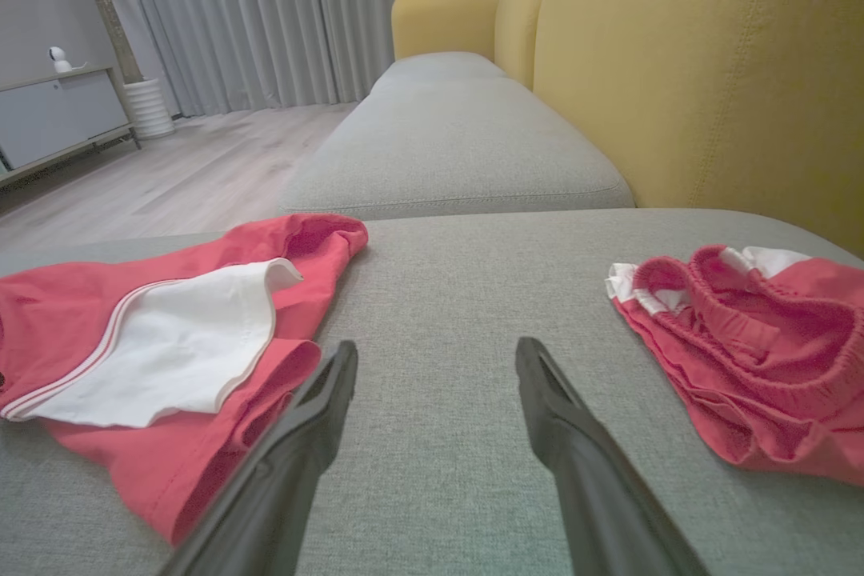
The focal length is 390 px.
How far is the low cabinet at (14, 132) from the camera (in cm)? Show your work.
Real size: about 39.8 cm
Opposite edges: (1, 87), (27, 174)
Size in the image = sqrt((27 - 1)^2 + (174 - 87)^2) = 91 px
Distance from the camera = focal length * real size / size in the image = 390 * 39.8 / 91 = 170.6 cm
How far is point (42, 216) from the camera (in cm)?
168.4
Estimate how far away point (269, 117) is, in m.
3.132
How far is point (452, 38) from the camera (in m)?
2.339
